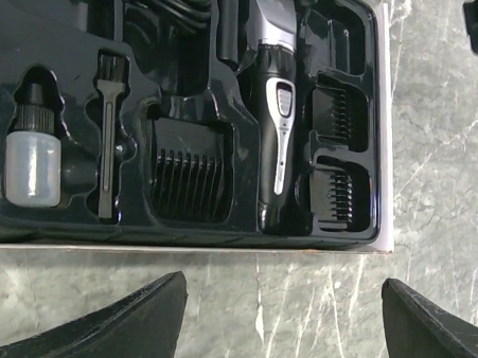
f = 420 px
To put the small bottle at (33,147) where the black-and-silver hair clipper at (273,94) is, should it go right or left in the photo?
right
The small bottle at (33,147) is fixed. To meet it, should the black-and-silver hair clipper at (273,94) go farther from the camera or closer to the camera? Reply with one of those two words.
closer
